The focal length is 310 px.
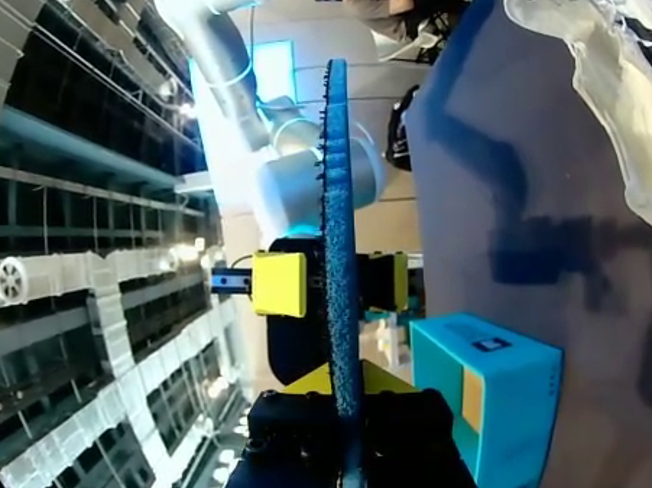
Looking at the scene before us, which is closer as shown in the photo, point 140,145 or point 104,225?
point 104,225

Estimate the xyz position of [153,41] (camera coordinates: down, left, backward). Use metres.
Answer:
(-4.074, 3.603, -4.462)

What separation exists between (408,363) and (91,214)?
199.99 inches

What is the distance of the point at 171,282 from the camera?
18.983 feet

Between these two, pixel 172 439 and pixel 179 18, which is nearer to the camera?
pixel 179 18

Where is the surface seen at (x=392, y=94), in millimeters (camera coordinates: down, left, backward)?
(-1126, -481, -2063)

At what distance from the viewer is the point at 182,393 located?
5237mm

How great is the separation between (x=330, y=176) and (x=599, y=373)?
0.411 metres

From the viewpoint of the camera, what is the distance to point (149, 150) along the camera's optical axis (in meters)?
5.154

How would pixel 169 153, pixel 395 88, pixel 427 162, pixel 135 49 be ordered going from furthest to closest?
pixel 169 153 → pixel 135 49 → pixel 395 88 → pixel 427 162

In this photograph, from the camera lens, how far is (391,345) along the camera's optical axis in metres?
2.034

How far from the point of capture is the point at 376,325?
224.6 cm

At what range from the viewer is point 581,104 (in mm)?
242

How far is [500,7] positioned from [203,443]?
24.552 feet

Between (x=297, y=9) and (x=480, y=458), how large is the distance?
9.322ft

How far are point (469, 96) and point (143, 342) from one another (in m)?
5.935

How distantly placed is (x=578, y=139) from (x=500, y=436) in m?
0.409

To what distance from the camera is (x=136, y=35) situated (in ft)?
12.941

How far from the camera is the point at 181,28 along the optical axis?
0.349 m

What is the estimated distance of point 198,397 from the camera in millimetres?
5671

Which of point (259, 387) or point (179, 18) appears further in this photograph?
point (259, 387)

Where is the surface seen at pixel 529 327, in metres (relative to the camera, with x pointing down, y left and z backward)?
(0.138, -0.331, -0.407)

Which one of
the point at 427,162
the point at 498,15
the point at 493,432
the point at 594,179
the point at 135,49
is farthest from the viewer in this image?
the point at 135,49
